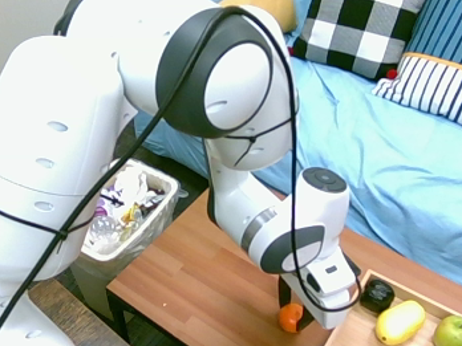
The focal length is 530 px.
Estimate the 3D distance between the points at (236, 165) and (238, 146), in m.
0.043
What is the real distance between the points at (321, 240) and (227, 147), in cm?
25.0
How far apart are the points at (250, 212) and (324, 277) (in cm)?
16.8
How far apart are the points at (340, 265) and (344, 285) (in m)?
0.033
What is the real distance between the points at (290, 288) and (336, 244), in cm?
17.8
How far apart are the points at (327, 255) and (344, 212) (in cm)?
8.2
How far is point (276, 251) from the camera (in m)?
0.738
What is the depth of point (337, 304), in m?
0.838
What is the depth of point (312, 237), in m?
0.747
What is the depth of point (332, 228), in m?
0.794
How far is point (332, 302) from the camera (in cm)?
83.3
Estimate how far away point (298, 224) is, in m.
0.746
